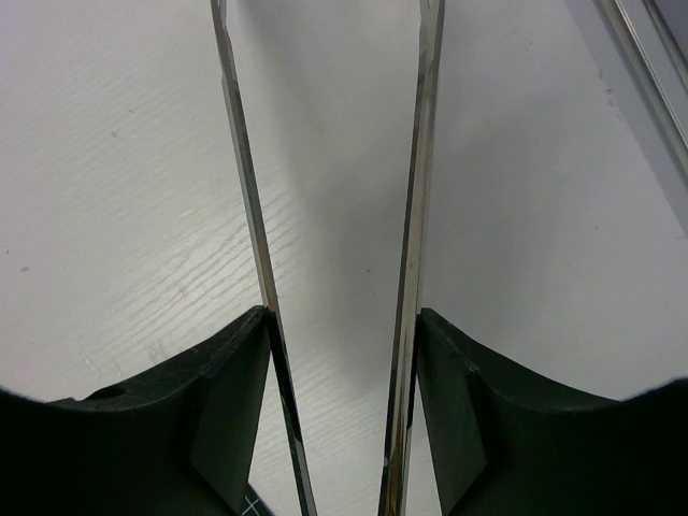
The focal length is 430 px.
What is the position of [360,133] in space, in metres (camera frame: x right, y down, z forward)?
(0.009, -0.055, 0.189)

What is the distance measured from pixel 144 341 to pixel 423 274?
0.453 feet

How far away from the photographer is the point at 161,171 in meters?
0.193

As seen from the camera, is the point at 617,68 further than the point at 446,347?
Yes

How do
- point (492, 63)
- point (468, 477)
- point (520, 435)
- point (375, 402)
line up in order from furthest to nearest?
point (375, 402)
point (492, 63)
point (468, 477)
point (520, 435)

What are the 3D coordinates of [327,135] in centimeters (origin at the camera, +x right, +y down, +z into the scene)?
(-0.6, -5.4, 18.9)

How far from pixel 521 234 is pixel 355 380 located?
104 millimetres

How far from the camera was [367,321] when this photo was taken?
0.202 metres

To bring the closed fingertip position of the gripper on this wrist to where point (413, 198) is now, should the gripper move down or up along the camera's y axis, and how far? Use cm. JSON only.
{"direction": "up", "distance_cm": 4.7}

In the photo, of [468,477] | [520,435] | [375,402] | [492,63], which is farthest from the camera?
[375,402]

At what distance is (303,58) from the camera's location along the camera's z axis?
0.184 m

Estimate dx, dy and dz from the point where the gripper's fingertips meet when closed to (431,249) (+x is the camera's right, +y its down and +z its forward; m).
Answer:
(0.042, -0.024, 0.047)

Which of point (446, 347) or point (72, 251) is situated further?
point (72, 251)

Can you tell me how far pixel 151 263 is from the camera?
199 mm

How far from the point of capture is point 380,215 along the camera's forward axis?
0.637ft

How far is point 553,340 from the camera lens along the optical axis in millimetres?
202

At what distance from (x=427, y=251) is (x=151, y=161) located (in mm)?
133

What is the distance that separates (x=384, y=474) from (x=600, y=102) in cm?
20.5

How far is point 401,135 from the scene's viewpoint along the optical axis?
0.619 feet

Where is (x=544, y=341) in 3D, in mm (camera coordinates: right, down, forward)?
(98, 41, 202)

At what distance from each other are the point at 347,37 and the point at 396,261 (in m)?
0.101

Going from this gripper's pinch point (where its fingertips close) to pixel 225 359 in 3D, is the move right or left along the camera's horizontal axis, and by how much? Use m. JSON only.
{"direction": "left", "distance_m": 0.026}

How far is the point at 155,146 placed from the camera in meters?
0.191

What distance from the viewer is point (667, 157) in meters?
0.190

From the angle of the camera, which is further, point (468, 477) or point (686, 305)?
point (686, 305)

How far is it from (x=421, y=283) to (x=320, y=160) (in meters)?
0.073

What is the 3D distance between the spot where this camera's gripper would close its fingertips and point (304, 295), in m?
0.054
